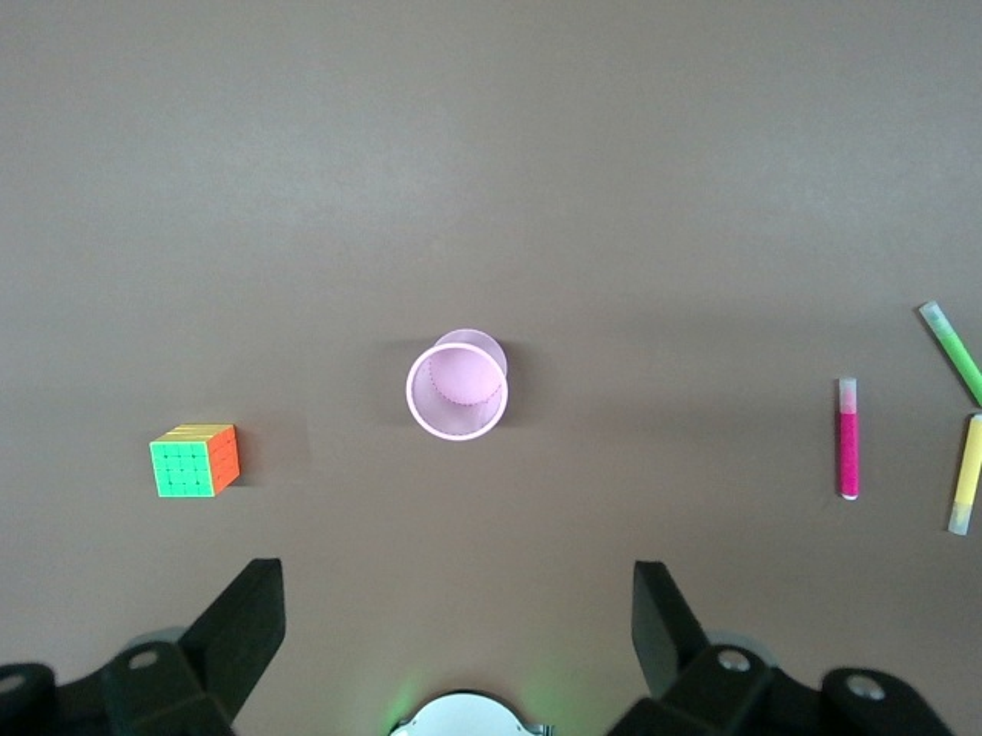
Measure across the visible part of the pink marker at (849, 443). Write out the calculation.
Actual span ≈ 13.0 cm
Edge pixels: (849, 377), (849, 499)
Span in the image = 499 − 377 = 122 px
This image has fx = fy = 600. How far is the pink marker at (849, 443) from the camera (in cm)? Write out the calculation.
Depth = focal length × actual span / span in the image = 600 × 13.0 / 122 = 63.9 cm
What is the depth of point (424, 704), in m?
0.718
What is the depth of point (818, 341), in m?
0.598
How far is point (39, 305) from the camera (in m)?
0.629
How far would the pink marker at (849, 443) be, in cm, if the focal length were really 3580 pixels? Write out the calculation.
Depth = focal length × actual span / span in the image = 3580 × 13.0 / 122 = 381.5 cm
